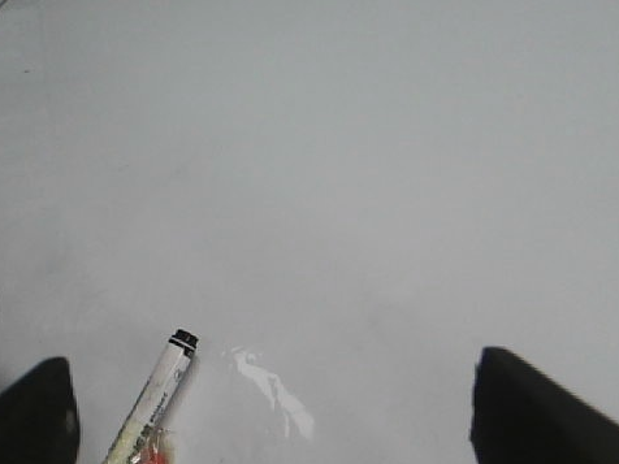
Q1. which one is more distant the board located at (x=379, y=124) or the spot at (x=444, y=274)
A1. The board located at (x=379, y=124)

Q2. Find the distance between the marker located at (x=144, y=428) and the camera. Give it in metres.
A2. 0.321 m

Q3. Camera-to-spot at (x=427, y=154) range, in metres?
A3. 0.359 m

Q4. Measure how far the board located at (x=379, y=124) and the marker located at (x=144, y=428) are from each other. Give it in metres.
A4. 0.217 m

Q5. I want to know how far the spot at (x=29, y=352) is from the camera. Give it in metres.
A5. 0.416 m

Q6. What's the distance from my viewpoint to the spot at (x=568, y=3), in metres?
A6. 0.368 m

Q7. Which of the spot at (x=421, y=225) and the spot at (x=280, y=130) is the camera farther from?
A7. The spot at (x=280, y=130)

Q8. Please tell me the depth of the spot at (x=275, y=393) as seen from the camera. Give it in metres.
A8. 0.326 m

